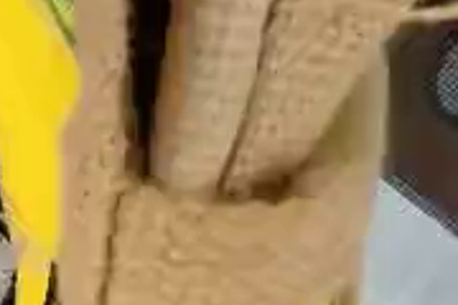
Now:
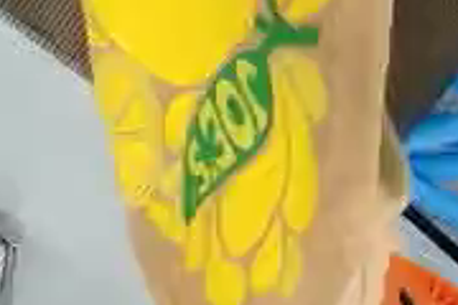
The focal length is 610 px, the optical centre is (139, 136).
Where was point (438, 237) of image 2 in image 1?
out of view
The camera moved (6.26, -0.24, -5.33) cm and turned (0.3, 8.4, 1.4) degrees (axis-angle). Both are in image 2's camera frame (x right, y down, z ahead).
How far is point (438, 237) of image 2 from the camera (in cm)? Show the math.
Match in image 1: out of view, so can't triangulate
Estimated depth ≈ 125.2 cm
